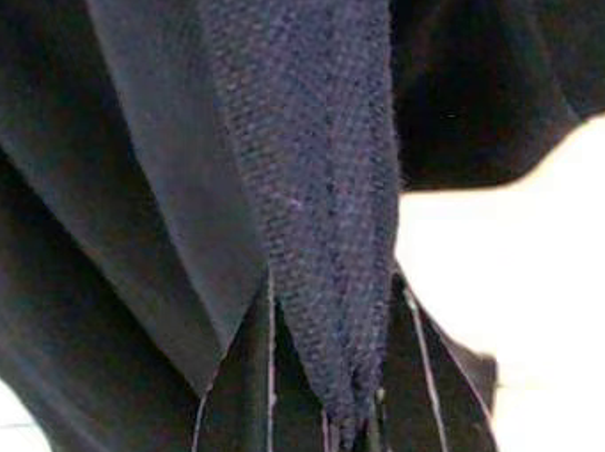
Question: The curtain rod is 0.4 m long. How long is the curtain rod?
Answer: The curtain rod is 0.4 m long.

Question: How far is the point at (355, 350) away from the point at (377, 303) in centimetres?
Answer: 0.5cm

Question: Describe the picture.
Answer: Dark blue textured fabric narrows down to black gripper fingers at the bottom, with smooth dark cloth around it and a pale background.

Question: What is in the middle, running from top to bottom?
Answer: It is a piece of dark blue textured fabric.

Question: Give me the depth of the cloth at (297, 93). (Unit: centimetres)
Answer: 6.2cm

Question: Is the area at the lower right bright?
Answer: Yes, the area at the lower right is bright.

